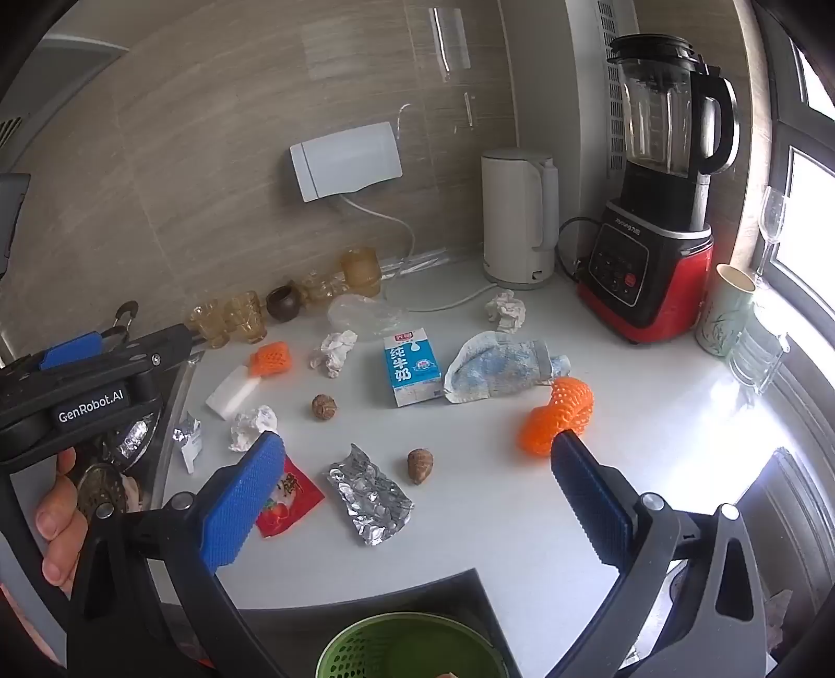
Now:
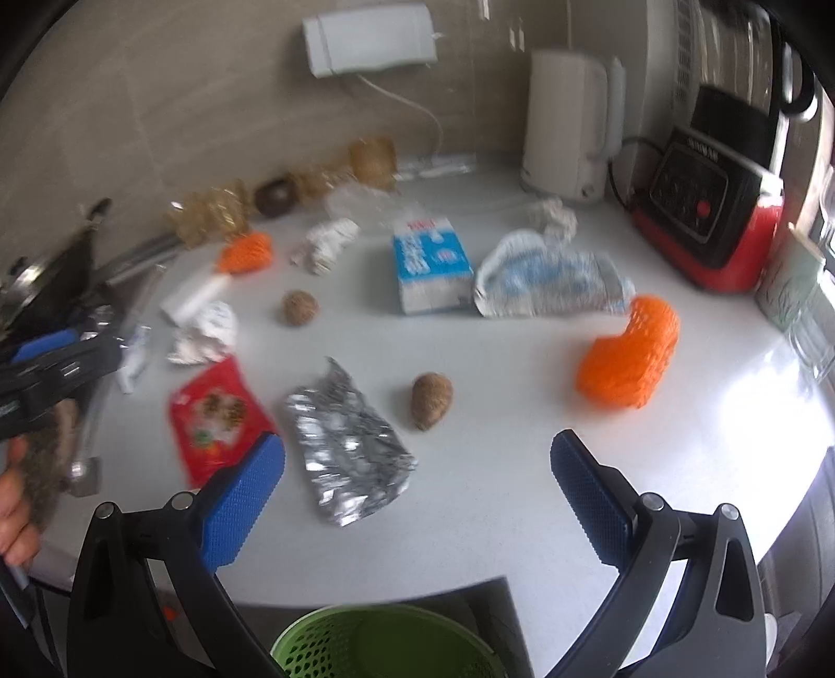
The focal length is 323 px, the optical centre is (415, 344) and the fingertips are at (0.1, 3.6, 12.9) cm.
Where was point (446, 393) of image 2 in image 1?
[428, 461]
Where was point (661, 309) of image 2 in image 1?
[575, 384]
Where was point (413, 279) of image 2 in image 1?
[400, 384]
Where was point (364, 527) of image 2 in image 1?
[385, 546]
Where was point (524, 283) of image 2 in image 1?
[481, 375]
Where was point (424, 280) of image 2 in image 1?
[408, 385]
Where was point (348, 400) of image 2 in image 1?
[367, 470]
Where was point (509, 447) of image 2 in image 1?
[473, 491]
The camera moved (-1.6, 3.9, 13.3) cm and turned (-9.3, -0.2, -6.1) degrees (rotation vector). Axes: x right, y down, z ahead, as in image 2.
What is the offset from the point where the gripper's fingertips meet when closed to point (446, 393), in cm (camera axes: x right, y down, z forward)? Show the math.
In image 1: (428, 461)
Lens distortion: small
Corrected for the turn = (428, 461) rotated by (9.3, 0.2, 6.1) degrees = (419, 405)
Disparity in x = 419 - 446 = -27 px
Pixels from centre = 419 - 415 = 4 px
Depth = (focal length · move right - pixels from centre · move ahead) / disparity = (323 · (-1.6) - 4 · 13.3) / (-27) = (-516.8 - 53.2) / (-27) = -570 / (-27) = 21.1 cm
Right of the camera = (x - centre x) · depth / focal length = (446 - 415) · 21.1 / 323 = 2.0 cm
Down from the camera = (y - centre y) · depth / focal length = (393 - 344) · 21.1 / 323 = 3.2 cm
From the fingertips = (right, down, depth) - fingertips = (2.0, 3.2, 21.1) - (0.1, 3.6, 12.9) = (1.9, -0.4, 8.2) cm
If I closed now, would that point be between the fingertips? no
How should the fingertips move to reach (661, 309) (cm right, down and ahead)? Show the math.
In image 1: (575, 384)
Lens distortion: too large to triangulate
Depth ≈ 18.8 cm
Right of the camera ≈ 18.4 cm
Down from the camera ≈ -2.6 cm
From the fingertips = (right, down, depth) - fingertips = (18.4, -2.6, 18.8) - (0.1, 3.6, 12.9) = (18.3, -6.2, 5.9) cm
If I closed now, would that point be between the fingertips? no
